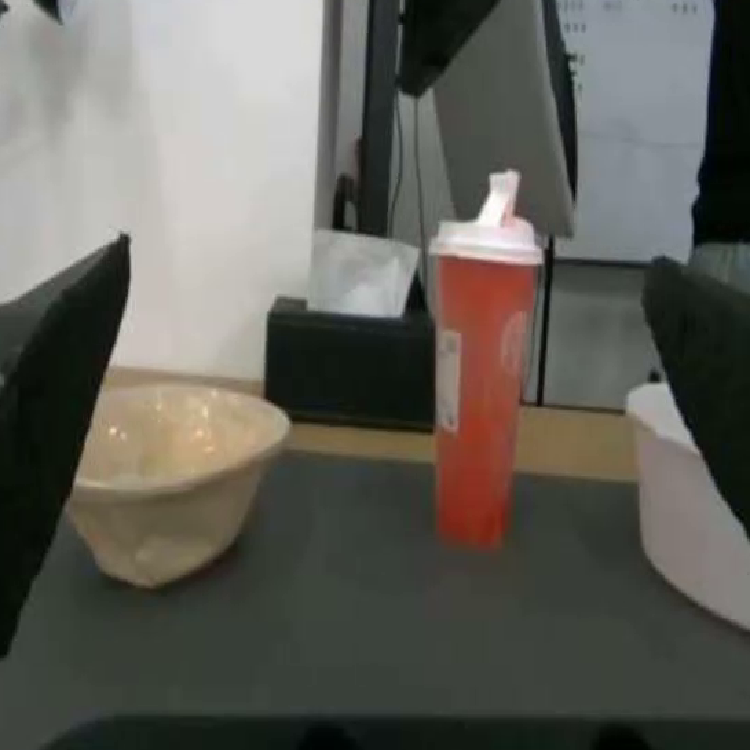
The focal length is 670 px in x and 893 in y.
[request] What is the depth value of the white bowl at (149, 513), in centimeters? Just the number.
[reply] 40.5
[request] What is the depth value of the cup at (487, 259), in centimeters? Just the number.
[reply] 48.7
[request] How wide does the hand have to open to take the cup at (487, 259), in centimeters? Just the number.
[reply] 6.6
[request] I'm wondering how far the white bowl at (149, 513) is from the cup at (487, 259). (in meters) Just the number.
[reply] 0.266
